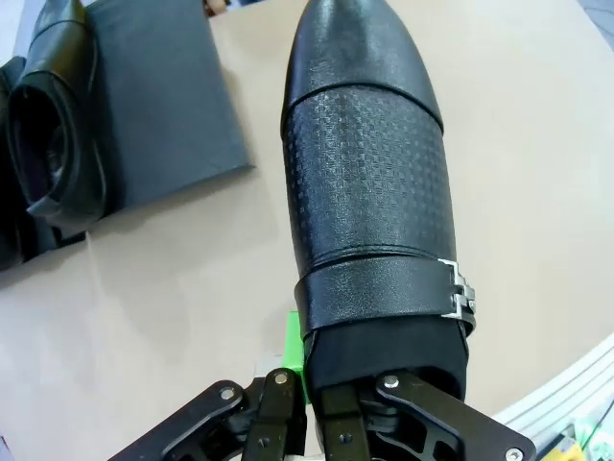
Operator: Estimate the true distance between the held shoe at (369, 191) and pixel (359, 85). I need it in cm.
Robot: Best guess: 4.7cm.
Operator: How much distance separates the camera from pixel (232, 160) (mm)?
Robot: Roughly 301mm from the viewpoint.
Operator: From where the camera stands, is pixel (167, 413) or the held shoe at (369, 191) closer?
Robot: It's the held shoe at (369, 191).
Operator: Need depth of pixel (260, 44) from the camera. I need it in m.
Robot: Maybe 0.388m.
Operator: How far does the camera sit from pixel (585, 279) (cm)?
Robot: Approximately 34.3cm.
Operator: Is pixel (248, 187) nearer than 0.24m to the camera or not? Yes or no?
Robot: no
